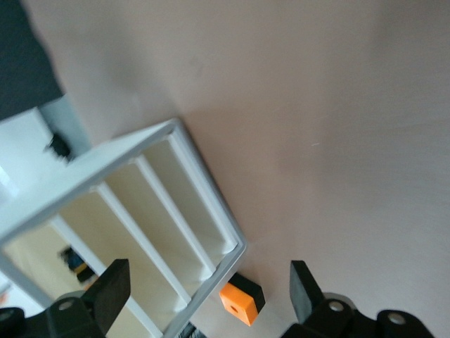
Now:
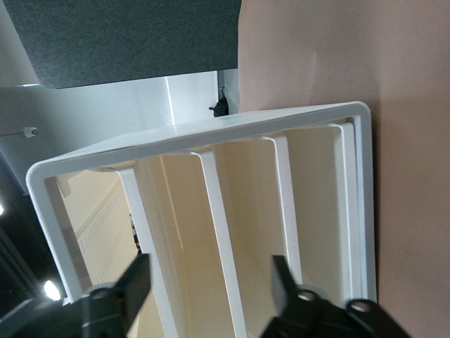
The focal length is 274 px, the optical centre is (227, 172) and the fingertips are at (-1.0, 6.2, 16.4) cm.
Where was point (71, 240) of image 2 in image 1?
[31, 281]
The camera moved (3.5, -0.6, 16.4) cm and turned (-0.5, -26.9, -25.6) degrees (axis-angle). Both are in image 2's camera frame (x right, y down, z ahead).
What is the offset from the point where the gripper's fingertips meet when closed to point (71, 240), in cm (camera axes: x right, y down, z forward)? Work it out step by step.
In image 1: (31, 281)
Lens distortion: small
Without the rotation = (31, 281) rotated by (0.5, 26.9, 25.6) degrees = (162, 206)
Disparity in x = 162 − 71 = 91 px
Pixels from centre = 162 − 227 = -65 px
Depth = (focal length × move right − pixels from centre × move ahead) / disparity = (274 × 3.5 − (-65) × 16.4) / 91 = (959 − (-1066)) / 91 = 2025 / 91 = 22.3 cm
Right of the camera ≈ -12.9 cm
Down from the camera ≈ 5.6 cm
From the fingertips = (right, down, depth) − fingertips = (-12.9, 5.6, 22.3) − (-1.0, 6.2, 16.4) = (-11.9, -0.6, 5.9) cm
Would closing now pinch that exact spot? no
